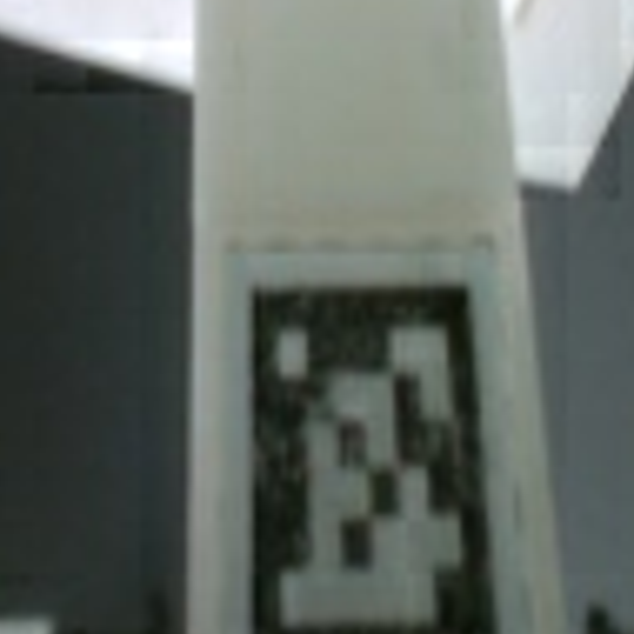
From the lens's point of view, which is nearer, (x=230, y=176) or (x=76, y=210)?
(x=230, y=176)

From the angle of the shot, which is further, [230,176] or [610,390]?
[610,390]

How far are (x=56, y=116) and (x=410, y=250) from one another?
14.2 centimetres

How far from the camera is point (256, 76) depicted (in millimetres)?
82

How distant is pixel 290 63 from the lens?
0.269 feet

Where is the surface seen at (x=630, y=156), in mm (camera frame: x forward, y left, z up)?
(220, -66, 19)

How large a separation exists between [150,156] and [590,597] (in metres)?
0.158

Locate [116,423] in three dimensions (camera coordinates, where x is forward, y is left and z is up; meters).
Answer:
(0.254, 0.048, -0.014)

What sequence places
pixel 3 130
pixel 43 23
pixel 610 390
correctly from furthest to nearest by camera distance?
pixel 610 390
pixel 3 130
pixel 43 23

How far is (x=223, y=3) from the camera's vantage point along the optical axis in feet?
0.273

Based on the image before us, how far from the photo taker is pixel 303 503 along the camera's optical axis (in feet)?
0.244

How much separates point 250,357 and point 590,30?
0.337ft

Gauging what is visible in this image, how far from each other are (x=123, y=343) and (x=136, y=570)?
0.057 meters

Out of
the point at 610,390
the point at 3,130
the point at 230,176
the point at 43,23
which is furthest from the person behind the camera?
the point at 610,390

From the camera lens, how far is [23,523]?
27.1cm

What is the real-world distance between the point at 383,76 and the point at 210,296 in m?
0.017

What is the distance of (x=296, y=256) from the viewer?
0.078m

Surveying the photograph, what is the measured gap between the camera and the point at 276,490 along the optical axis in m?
0.075

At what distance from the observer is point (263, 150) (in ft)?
0.264

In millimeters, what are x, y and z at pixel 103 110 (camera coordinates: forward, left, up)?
(206, 42, 23)

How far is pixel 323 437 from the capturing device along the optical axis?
0.075 m
